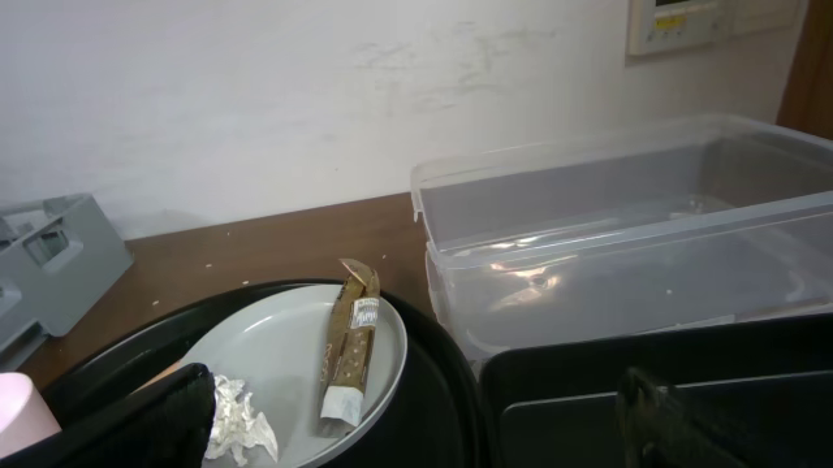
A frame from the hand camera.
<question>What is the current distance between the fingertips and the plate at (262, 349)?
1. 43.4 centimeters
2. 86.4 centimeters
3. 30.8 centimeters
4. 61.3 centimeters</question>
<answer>3</answer>
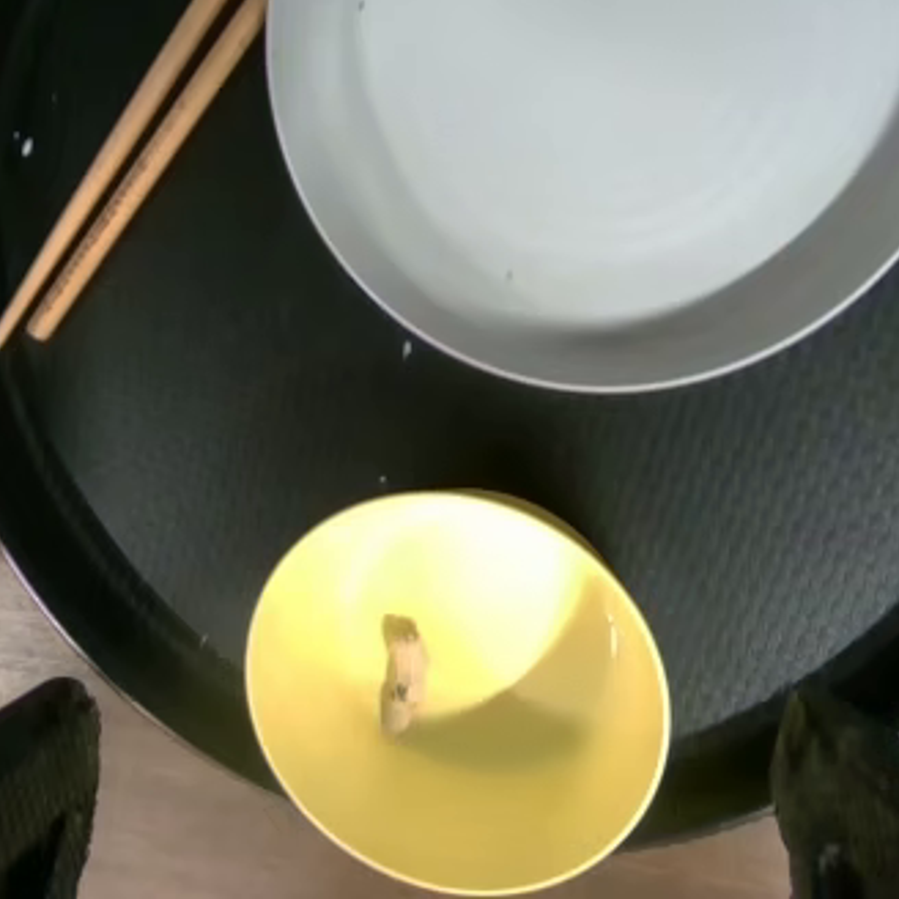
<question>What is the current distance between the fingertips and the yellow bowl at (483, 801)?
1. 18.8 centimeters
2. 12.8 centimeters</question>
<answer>1</answer>
